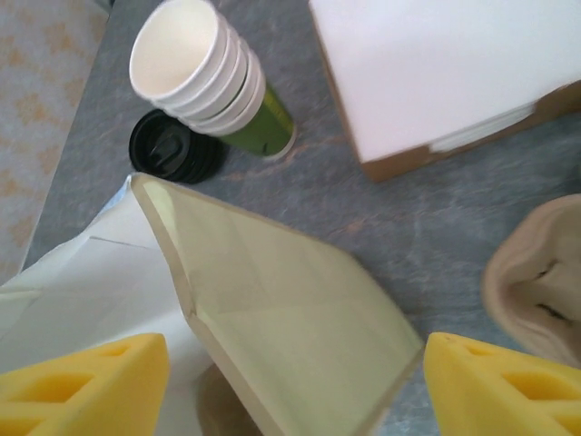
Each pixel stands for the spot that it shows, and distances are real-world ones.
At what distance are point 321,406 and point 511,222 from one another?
269 mm

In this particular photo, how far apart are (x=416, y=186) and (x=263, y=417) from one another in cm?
29.6

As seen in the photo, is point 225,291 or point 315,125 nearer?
point 225,291

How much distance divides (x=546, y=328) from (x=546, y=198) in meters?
0.126

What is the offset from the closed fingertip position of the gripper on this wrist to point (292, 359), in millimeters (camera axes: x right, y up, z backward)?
(-1, -12, -22)

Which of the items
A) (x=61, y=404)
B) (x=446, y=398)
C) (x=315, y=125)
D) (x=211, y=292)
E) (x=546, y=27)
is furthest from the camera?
(x=315, y=125)

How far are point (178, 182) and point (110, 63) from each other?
1.125 ft

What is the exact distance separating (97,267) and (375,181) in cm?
27.1

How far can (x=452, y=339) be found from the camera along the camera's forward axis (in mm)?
84

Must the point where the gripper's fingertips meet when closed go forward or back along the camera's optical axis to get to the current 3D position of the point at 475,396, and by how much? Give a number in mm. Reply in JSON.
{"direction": "back", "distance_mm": 25}

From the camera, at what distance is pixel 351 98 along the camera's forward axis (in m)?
0.336

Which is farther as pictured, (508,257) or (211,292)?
(508,257)

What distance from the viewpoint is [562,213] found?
22.7cm

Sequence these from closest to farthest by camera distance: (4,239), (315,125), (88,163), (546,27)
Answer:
(546,27)
(315,125)
(88,163)
(4,239)

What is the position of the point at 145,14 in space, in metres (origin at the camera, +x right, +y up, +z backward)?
(-0.253, 0.341, -0.599)

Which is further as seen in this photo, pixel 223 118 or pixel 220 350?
pixel 223 118

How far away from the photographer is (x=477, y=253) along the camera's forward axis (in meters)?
0.308

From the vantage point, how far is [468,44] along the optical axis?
0.302 m

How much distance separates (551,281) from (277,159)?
28.6 centimetres

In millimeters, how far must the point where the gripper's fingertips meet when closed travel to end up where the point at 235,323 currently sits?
22

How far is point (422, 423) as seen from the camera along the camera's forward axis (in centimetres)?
29.7

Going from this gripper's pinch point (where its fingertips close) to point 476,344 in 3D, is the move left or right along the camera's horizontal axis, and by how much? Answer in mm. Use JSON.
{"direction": "right", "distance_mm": 42}

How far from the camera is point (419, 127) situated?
30.4cm

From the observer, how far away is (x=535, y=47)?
279 millimetres

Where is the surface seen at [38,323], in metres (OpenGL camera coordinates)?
(-0.106, -0.045, -0.146)

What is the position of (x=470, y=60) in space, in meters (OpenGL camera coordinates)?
(0.150, 0.131, -0.299)

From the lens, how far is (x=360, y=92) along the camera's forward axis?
0.334 metres
